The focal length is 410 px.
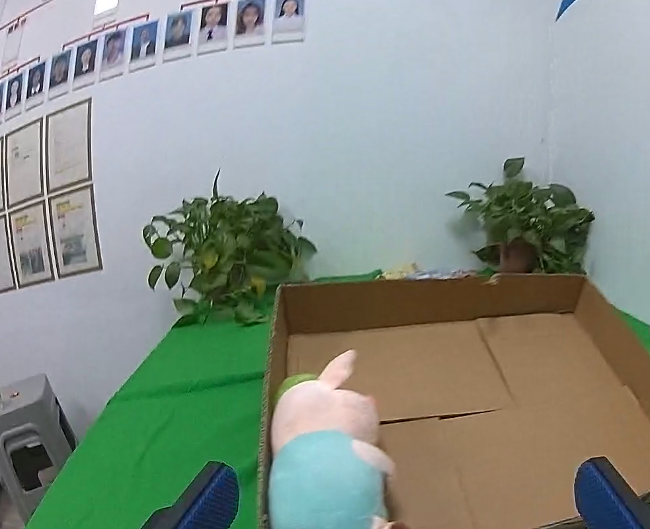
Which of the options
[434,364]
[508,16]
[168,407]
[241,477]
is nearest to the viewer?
[241,477]

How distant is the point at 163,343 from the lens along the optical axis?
965 millimetres

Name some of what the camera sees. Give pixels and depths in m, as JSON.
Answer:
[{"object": "teal shirt", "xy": [332, 467], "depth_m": 0.287}, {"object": "big open cardboard tray", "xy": [637, 374], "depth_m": 0.417}]

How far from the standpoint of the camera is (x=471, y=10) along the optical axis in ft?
4.287

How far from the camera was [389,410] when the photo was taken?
0.453 metres

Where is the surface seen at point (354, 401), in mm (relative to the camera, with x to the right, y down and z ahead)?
(25, 125, 361)

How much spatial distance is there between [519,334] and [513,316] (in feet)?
0.148

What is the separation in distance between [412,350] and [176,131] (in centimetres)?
127.4

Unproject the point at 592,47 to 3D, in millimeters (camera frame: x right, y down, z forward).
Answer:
(825, -789, 1026)

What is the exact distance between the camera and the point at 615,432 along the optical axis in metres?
0.379

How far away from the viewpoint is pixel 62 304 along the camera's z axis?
1.571 metres

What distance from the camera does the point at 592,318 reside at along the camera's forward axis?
0.536m

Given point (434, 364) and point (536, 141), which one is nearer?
point (434, 364)

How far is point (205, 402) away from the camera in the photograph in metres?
0.651

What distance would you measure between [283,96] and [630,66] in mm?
1138

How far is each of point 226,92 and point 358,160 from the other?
55.6 cm

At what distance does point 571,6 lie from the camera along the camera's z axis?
109.0 cm

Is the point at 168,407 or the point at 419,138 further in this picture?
the point at 419,138
